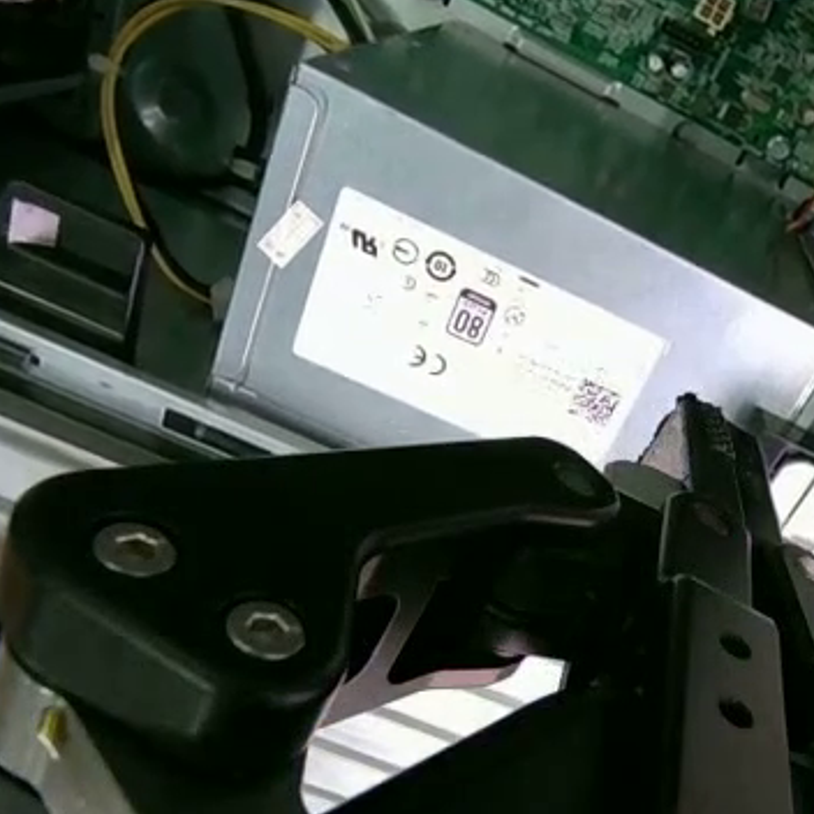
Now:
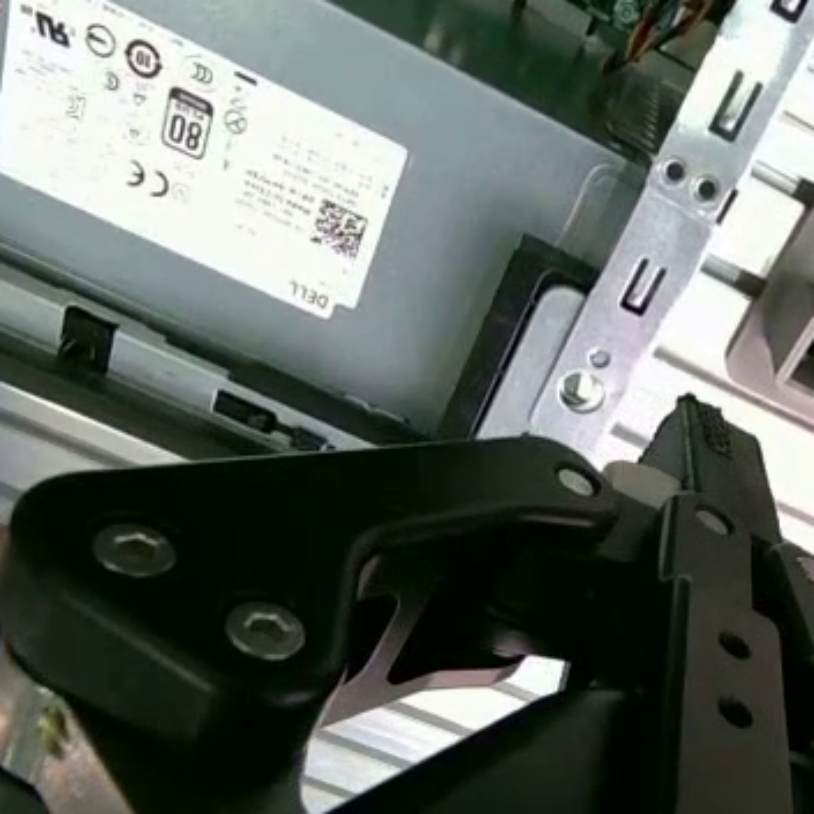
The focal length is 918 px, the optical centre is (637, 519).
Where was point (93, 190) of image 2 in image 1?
[378, 369]
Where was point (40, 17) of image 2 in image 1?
[355, 233]
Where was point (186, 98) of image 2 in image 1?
[473, 297]
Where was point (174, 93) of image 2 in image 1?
[464, 293]
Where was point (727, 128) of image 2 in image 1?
out of view
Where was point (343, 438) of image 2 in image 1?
hidden
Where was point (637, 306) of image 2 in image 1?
out of view
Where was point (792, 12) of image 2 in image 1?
out of view
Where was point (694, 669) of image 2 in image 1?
on the gripper
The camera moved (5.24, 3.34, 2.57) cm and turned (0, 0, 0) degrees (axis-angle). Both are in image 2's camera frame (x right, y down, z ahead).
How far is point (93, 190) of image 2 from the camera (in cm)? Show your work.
Match in image 1: (378, 369)
Lens distortion: small
Without the rotation = (378, 369) rotated by (0, 0, 0) degrees = (378, 369)
Shift in x = 378 − 93 = 285 px
Pixels from centre = 378 − 637 = -259 px
Depth = (focal length × move right − pixels from centre × move ahead) / shift = (918 × 5.24 − (-259) × 2.57) / 285 = (4810.32 − (-665.63)) / 285 = 5475.95 / 285 = 19.2 cm
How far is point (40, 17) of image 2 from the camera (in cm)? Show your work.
Match in image 1: (355, 233)
Lens distortion: too large to triangulate
Depth by eye ≈ 17.2 cm
